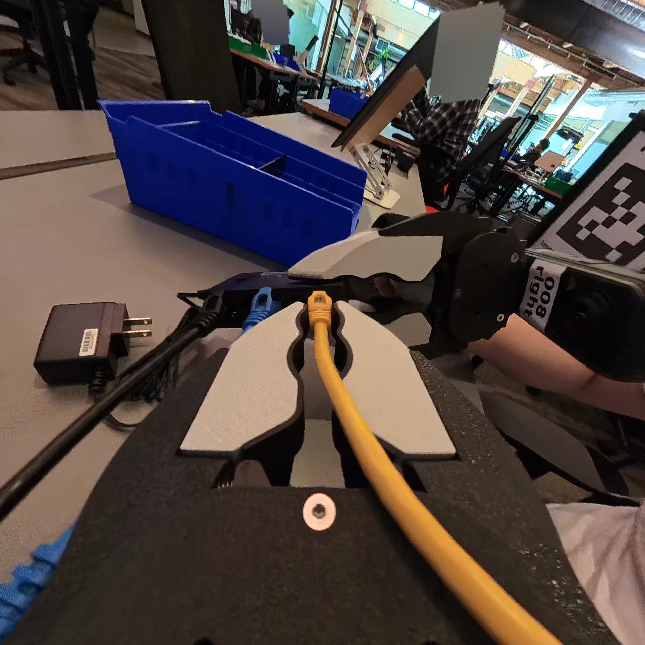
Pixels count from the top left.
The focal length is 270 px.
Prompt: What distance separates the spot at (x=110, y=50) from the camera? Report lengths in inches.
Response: 166.8 in.

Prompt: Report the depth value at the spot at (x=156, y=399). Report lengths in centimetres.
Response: 18.8 cm, roughly.

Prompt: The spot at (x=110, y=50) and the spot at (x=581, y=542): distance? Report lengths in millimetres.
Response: Straight line: 6962 mm.

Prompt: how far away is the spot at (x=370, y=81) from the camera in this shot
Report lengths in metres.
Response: 4.786 m from the camera.

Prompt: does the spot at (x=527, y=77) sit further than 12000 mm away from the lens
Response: No

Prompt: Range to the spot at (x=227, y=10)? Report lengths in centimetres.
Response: Looks like 391.0 cm.

